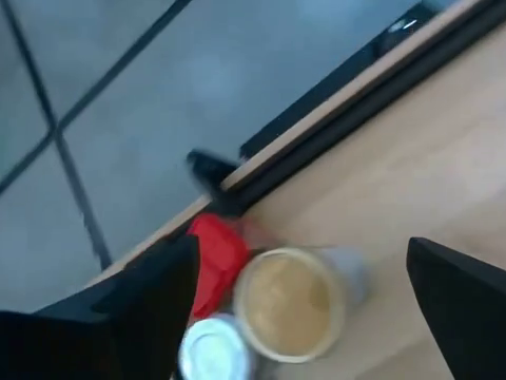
Question: Suppose someone nudged the red packet at (217,260) farther from the gripper. In the camera's view, would it shift left or right?
Answer: left

Question: Relative to the red packet at (217,260), is a rightward gripper move in the camera view a move away from or toward it?
Answer: away from

Question: If a banner gradually covered the image from the top down, which of the white-lidded jar at (217,348) or the red packet at (217,260) would be hidden first?
Answer: the red packet

